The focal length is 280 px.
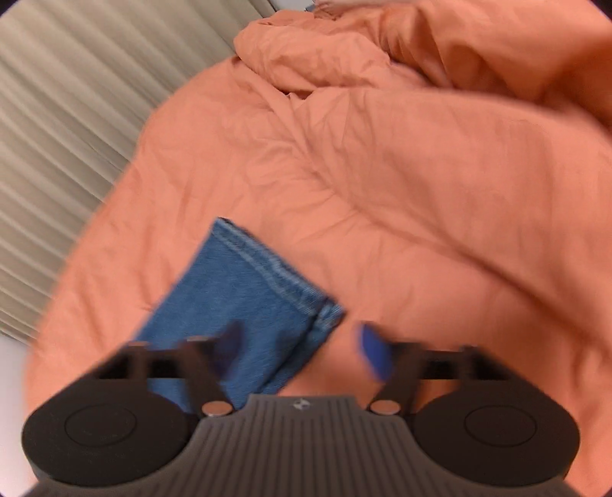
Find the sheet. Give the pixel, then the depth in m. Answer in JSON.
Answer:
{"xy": [420, 190], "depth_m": 0.163}

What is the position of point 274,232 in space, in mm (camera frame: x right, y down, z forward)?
(-31, -23, 252)

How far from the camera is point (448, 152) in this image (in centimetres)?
14.0

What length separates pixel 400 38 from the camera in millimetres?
204

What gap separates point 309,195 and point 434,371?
202 millimetres

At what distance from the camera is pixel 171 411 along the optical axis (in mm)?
51

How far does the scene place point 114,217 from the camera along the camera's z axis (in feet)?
1.83

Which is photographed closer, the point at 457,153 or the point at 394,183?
the point at 457,153

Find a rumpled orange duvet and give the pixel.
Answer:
(439, 57)

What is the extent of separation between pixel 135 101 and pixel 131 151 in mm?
249

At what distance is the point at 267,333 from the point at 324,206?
11.7 centimetres

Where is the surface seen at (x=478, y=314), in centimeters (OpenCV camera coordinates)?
(9.3, 3.1, 13.6)

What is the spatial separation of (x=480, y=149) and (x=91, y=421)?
0.617ft

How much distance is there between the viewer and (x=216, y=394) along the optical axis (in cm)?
6.1

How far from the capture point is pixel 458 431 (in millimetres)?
46

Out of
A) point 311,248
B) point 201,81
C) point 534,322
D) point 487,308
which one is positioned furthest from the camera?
point 201,81

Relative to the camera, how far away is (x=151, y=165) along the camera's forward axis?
0.46 metres

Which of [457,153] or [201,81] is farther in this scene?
[201,81]

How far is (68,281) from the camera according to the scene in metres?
0.60
